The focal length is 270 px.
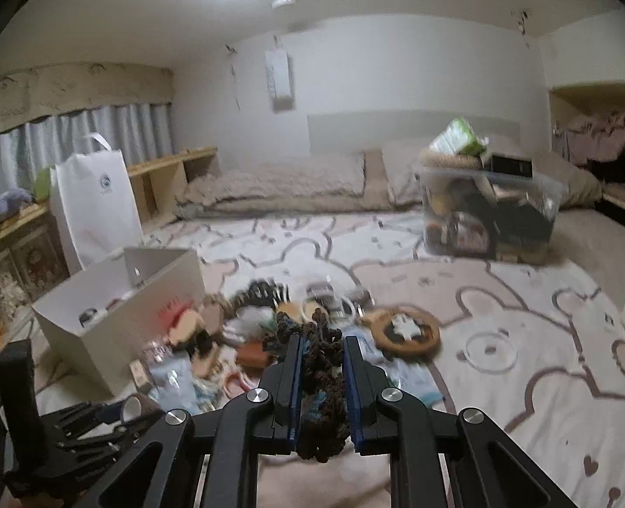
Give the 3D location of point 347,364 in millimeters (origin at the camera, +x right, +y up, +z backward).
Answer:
(13, -42, -96)

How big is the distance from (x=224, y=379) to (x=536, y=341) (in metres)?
0.444

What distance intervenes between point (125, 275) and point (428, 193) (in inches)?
30.95

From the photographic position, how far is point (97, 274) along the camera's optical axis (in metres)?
0.480

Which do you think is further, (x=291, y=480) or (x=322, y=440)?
(x=291, y=480)

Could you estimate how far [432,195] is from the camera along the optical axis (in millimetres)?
590

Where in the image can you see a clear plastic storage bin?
[491, 217]

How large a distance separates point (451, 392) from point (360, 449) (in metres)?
0.256

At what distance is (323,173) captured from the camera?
41.89 inches

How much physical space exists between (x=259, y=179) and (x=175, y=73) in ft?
3.642

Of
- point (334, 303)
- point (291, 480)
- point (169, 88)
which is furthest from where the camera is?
point (169, 88)

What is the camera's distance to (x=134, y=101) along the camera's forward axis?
1064 millimetres

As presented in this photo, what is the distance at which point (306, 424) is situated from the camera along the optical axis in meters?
0.092

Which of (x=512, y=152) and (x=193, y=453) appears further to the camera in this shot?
(x=512, y=152)

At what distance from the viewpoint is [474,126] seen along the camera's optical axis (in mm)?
1097

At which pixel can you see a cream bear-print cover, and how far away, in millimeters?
(539, 333), 284 millimeters

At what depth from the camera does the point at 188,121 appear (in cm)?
140.8

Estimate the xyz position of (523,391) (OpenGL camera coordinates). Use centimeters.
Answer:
(24.5, -15.4, -21.0)

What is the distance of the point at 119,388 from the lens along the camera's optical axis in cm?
28.6
